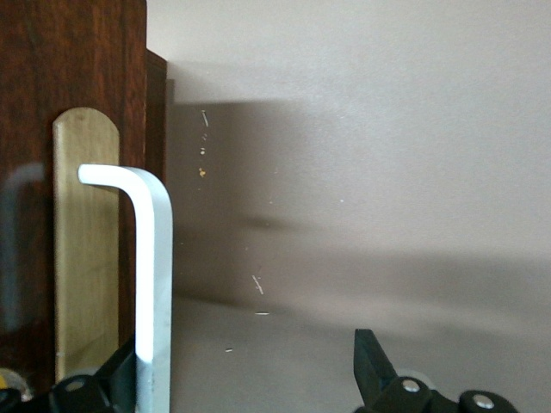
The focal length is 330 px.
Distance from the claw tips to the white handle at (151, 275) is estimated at 68 mm.
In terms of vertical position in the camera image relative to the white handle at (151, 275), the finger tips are further down.
